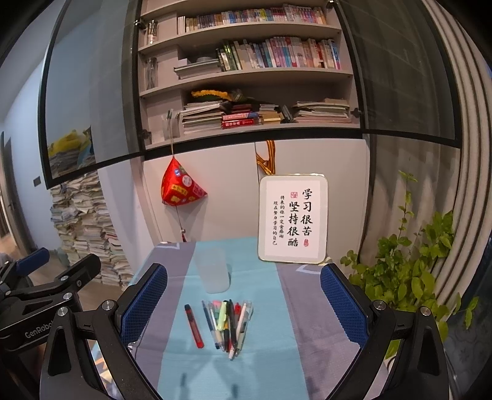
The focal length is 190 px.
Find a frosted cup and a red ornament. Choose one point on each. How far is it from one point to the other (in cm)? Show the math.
Frosted cup: pixel (211, 263), depth ≈ 39.5 cm
Red ornament: pixel (180, 189), depth ≈ 68.3 cm
Difference in the image plane ≈ 25.6 cm
Depth difference = 68.3 - 39.5 = 28.8 cm
Total distance = √(difference in the image plane² + depth difference²) = √(25.6² + 28.8²) = 38.5 cm
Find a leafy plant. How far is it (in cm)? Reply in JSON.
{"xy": [400, 278], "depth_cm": 44.4}
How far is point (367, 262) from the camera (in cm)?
94.7
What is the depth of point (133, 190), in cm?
74.7
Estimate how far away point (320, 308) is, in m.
0.34
